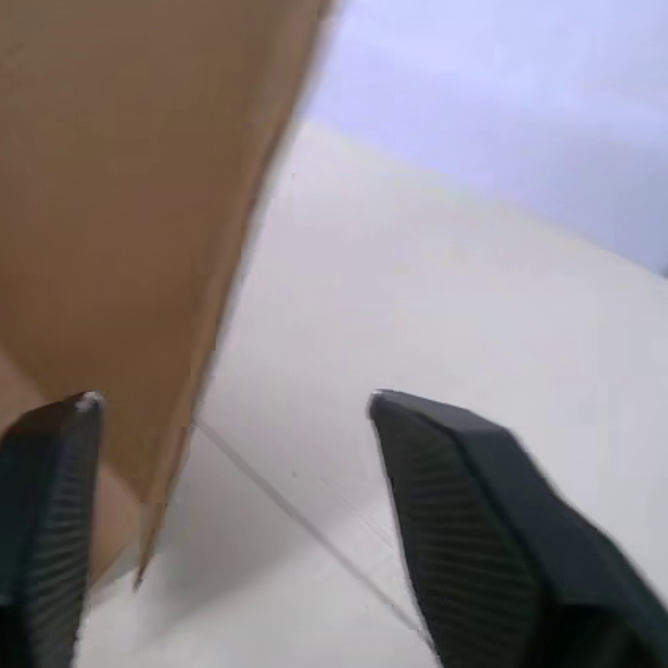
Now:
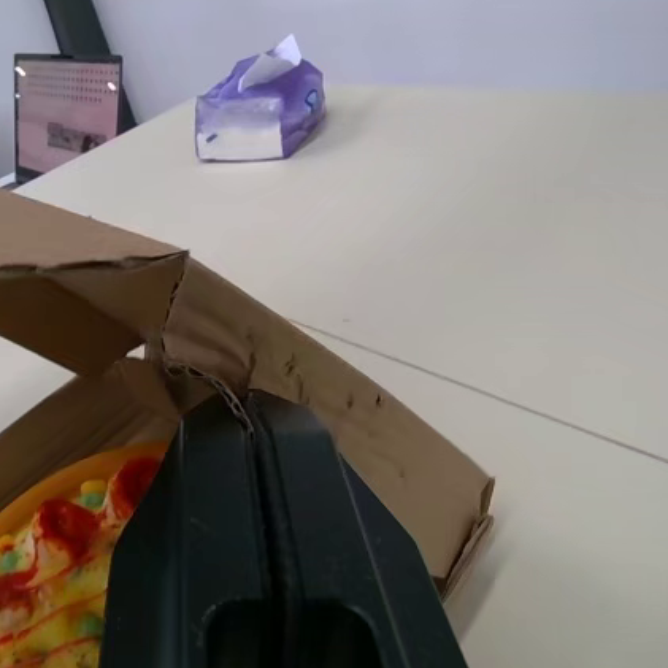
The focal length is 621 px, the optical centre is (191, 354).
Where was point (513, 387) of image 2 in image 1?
[212, 418]
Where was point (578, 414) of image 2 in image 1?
[255, 462]
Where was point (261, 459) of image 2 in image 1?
on the gripper
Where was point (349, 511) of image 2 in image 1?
on the gripper
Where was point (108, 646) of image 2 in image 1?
on the gripper
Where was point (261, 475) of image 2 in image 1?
on the gripper
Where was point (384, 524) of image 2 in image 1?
on the gripper
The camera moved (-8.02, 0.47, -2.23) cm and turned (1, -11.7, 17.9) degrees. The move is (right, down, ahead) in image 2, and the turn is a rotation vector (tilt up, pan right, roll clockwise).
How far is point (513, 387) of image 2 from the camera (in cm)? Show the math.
In image 1: (212, 418)
Lens distortion: small
With the camera's turn undone = (212, 418) rotated by (-1, 11.7, -17.9) degrees = (361, 401)
Parallax in x = 361 − 513 = -152 px
Pixels from centre = 361 − 191 = 170 px
Depth = (focal length × move right − pixels from centre × move ahead) / parallax = (621 × (-8.02) − 170 × (-2.23)) / (-152) = (-4980.42 − (-379.1)) / (-152) = -4601.32 / (-152) = 30.3 cm
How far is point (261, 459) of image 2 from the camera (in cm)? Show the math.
In image 1: it moves with the camera, so can't triangulate
Estimated depth ≈ 7.3 cm
